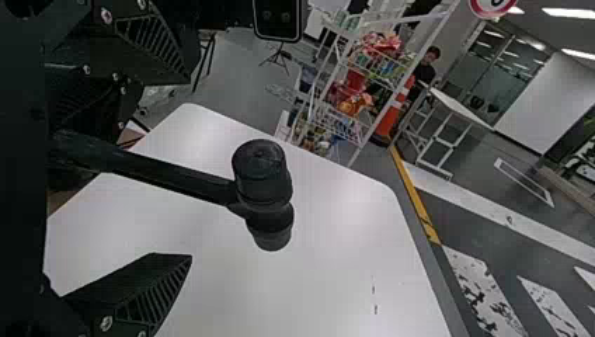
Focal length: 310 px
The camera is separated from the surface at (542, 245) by 3.16 metres.
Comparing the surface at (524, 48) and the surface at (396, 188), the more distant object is the surface at (524, 48).
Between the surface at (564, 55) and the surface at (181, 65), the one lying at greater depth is the surface at (564, 55).
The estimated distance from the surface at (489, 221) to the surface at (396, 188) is 1.14 metres.
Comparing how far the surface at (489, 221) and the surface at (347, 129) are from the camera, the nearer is the surface at (347, 129).
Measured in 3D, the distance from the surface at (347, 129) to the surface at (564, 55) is 7.38 metres.
